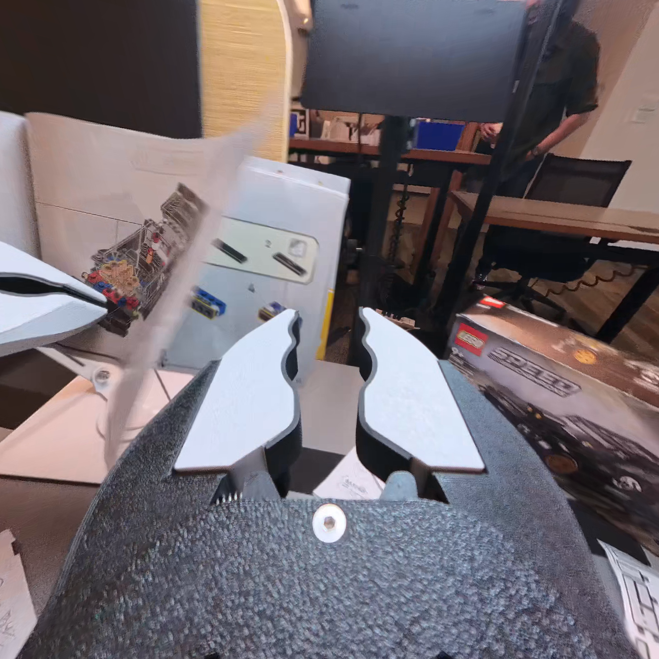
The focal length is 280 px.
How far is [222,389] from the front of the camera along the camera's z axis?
0.270 ft

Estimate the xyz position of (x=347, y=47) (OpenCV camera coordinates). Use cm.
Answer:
(1.5, -22.9, 22.5)

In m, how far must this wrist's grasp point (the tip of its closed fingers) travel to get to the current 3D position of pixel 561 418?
0.255

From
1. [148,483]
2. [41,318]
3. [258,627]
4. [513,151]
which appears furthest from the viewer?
[513,151]

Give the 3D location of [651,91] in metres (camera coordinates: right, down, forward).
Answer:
(3.446, -2.544, 2.955)

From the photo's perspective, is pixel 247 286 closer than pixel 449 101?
Yes

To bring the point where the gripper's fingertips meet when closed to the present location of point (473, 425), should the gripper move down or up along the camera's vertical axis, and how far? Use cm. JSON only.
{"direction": "down", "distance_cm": 3.3}

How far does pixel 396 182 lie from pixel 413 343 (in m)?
1.345

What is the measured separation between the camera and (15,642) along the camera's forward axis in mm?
174

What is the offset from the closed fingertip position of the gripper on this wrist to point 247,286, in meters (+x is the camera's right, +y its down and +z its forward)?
(-0.048, -0.017, 0.020)

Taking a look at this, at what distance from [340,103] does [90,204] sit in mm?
209

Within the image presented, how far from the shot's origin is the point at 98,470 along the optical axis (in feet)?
0.879

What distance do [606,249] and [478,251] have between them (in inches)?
60.52

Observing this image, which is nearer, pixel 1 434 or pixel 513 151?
pixel 1 434

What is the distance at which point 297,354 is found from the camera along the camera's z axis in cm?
17.7

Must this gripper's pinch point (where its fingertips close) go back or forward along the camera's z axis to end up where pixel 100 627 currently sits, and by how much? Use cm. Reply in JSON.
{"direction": "back", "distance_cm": 10.6}

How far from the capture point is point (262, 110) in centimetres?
16.0

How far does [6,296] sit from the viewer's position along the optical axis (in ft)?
0.382

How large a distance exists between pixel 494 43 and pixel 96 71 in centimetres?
27.3

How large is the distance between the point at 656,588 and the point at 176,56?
495 millimetres

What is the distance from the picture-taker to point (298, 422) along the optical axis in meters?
0.073

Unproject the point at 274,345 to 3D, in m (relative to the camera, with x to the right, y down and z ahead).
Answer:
(-0.020, 0.006, 0.101)

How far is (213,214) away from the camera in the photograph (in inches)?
5.20

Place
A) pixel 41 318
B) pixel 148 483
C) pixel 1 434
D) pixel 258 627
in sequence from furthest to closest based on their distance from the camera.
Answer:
pixel 1 434, pixel 41 318, pixel 148 483, pixel 258 627

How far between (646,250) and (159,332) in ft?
6.545

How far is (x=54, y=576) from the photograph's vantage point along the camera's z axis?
0.207m

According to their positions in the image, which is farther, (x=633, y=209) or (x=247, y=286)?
(x=633, y=209)
